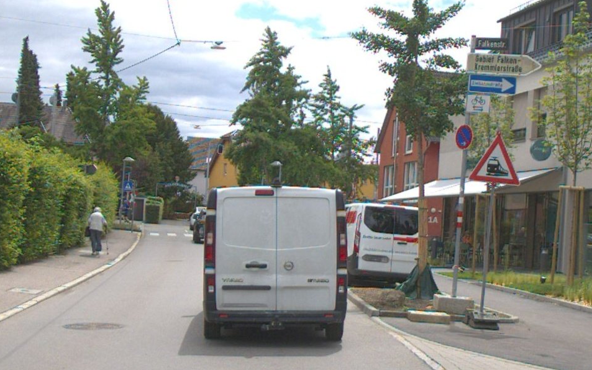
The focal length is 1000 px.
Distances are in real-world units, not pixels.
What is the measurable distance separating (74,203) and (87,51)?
3319 centimetres

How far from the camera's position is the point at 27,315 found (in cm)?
1548

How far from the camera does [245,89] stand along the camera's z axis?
65008mm

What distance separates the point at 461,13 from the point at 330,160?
55985mm

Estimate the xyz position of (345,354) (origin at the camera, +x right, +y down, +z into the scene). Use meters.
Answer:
(0.58, 1.91, 11.78)

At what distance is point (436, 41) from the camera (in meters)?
19.4

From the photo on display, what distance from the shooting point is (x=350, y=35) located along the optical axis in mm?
19227

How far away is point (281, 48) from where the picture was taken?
216 feet

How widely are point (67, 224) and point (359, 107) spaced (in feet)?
147

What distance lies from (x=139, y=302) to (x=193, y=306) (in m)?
1.11

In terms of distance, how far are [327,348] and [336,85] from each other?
213 feet

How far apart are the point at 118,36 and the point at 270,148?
564 inches

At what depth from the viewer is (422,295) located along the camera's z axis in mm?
19269

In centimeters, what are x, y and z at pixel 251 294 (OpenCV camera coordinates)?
(-54, 128, 1223)

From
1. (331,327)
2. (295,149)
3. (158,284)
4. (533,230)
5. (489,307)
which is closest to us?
(331,327)

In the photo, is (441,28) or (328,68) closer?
(441,28)

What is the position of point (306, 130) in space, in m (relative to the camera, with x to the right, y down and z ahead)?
(0.73, -3.45, 66.97)

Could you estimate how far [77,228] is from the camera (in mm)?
34405

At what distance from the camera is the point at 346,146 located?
75852 mm

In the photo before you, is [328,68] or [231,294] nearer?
[231,294]

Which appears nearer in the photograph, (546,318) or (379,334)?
(379,334)

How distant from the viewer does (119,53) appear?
64.5 metres

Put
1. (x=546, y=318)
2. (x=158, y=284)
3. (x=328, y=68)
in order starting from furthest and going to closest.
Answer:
(x=328, y=68)
(x=158, y=284)
(x=546, y=318)
